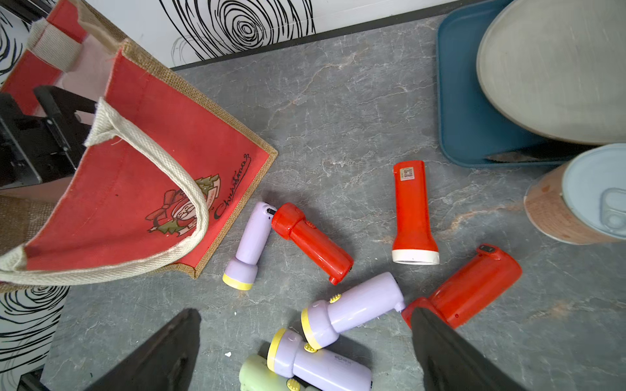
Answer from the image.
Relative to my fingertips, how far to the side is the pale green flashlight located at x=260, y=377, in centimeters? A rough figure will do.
Left: 6 cm
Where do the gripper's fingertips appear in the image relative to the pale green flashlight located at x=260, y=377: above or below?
Above
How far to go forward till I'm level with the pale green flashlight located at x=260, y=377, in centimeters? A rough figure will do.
~9 cm
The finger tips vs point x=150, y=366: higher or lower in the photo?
Higher
